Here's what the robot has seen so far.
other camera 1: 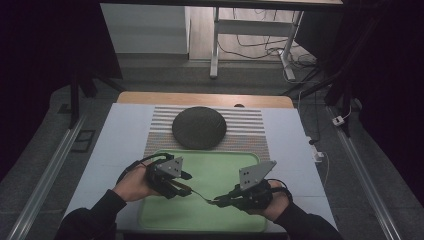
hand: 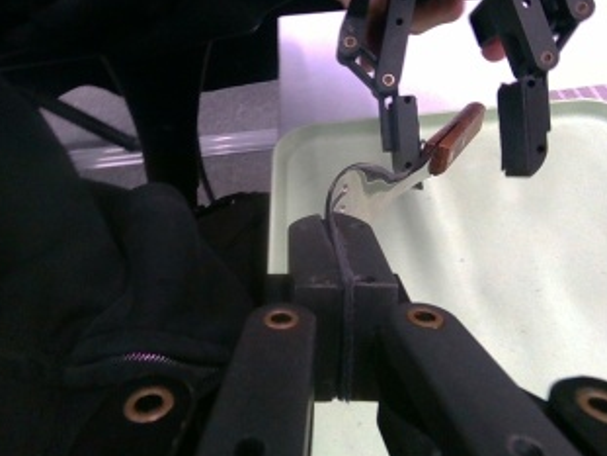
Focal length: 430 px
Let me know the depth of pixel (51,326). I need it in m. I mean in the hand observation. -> ~0.224 m
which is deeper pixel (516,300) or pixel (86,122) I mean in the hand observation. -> pixel (86,122)
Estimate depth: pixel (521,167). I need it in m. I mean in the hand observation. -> ~0.182 m
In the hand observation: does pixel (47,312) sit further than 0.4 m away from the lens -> no
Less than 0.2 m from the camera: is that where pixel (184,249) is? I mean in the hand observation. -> no
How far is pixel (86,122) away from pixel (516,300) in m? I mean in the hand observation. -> ~1.472 m
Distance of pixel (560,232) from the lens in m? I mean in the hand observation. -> ~0.267 m
